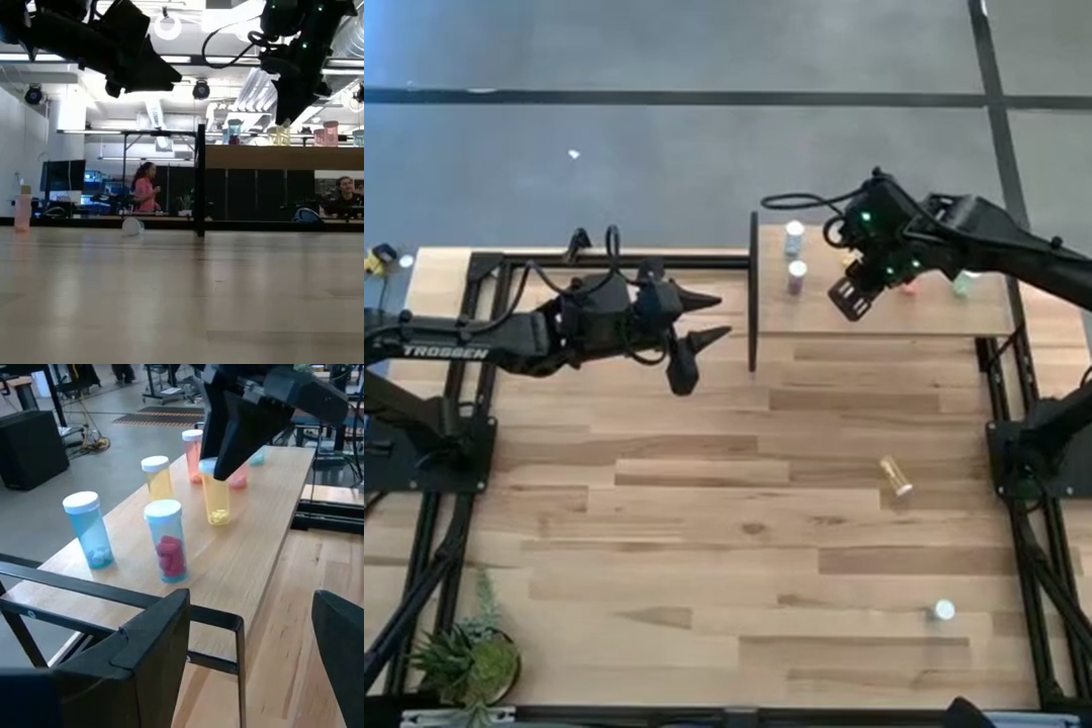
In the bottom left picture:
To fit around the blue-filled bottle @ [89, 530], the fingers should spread 22 mm.
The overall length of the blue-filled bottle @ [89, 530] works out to 64 mm.
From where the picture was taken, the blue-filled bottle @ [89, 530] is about 257 mm away.
